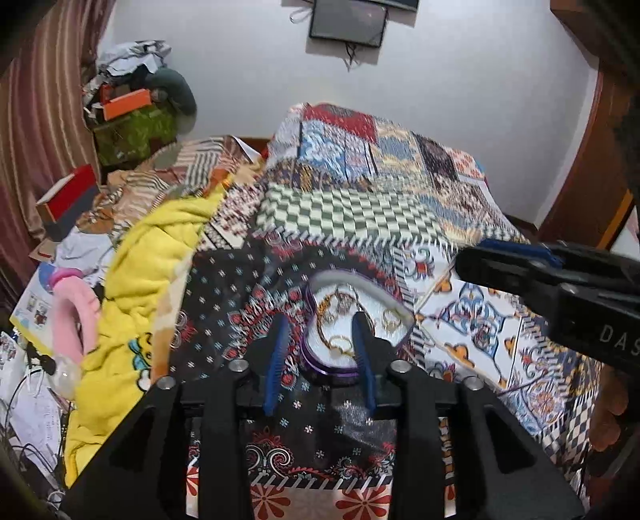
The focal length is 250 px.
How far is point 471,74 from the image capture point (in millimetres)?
997

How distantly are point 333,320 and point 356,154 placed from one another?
21.82 inches

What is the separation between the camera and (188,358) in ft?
0.669

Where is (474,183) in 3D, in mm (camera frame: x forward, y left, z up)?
(696, -524, 254)

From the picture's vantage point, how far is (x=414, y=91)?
116.3cm

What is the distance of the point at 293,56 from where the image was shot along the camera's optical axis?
105.7 cm

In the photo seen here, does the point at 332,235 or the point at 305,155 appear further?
the point at 305,155

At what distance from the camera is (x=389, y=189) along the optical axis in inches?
18.48

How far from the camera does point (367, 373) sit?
0.079m

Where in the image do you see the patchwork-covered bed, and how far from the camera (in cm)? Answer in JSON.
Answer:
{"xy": [352, 216], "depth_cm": 32.9}

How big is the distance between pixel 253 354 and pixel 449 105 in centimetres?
171.6

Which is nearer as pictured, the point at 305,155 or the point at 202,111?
the point at 305,155

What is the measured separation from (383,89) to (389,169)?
3.199 ft

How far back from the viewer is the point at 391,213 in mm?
334

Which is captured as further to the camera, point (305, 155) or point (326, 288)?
point (305, 155)

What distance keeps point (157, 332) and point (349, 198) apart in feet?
1.053

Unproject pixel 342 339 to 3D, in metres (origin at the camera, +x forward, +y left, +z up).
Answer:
(0.189, -0.017, -0.065)

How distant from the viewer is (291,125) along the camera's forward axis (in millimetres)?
623

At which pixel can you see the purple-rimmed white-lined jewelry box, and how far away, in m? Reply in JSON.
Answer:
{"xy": [326, 370], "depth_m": 0.161}
